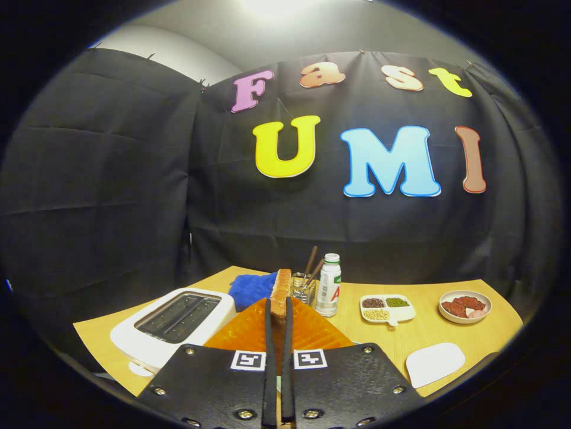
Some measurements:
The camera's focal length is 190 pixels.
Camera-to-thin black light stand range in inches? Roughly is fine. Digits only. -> Not in frame.
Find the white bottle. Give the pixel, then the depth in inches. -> [329, 285], 18 inches
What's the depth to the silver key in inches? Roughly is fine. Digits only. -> Not found.
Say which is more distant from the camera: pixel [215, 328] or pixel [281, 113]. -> pixel [281, 113]
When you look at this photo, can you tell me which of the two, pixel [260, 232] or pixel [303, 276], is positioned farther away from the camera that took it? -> pixel [260, 232]
